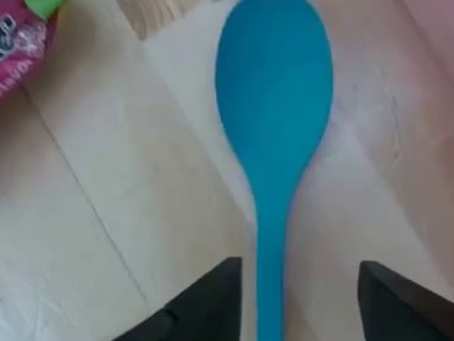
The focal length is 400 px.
gripper tip distance to the handle seen at x=271, y=213 (inches): 1
TCP aim correction toward the teal spoon seen at x=273, y=61 (inches; count right and up as positive): 0, 2
